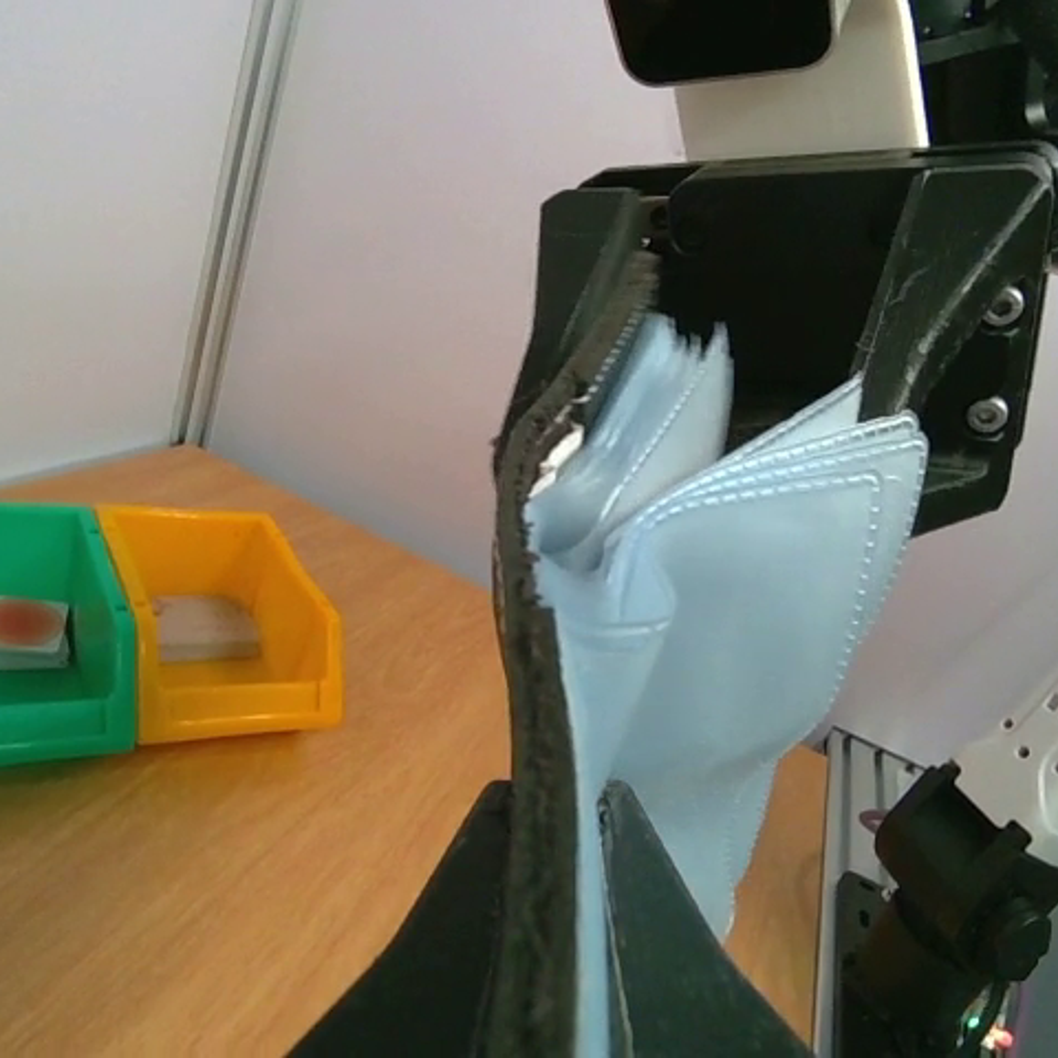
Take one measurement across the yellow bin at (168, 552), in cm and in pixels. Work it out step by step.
True size ≈ 11.7 cm
Edges: (138, 623), (331, 606)
Size in the image = √((331 - 138)² + (623 - 606)²) = 194 px
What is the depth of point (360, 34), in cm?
76.7
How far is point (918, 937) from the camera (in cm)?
46.5
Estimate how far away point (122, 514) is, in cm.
57.0
